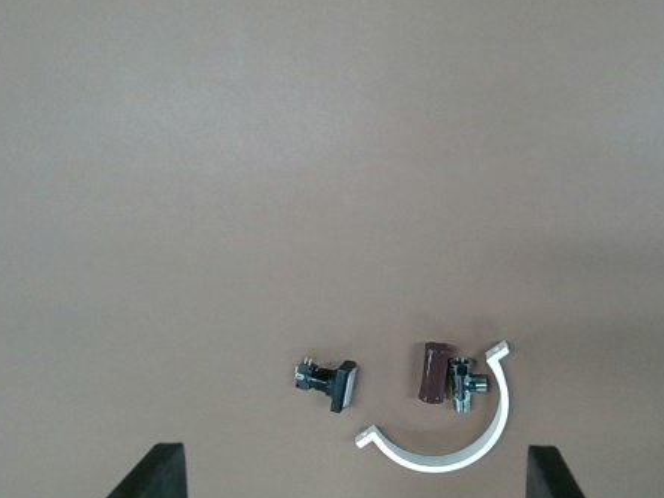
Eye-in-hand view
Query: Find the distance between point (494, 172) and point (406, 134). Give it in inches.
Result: 3.9 inches
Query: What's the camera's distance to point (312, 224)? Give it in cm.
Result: 63.0 centimetres
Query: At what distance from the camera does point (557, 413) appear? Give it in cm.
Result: 61.9 centimetres
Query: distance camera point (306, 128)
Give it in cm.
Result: 61.7 centimetres
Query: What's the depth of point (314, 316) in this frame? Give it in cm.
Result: 64.4 centimetres
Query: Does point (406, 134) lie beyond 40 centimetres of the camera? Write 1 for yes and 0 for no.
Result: 1
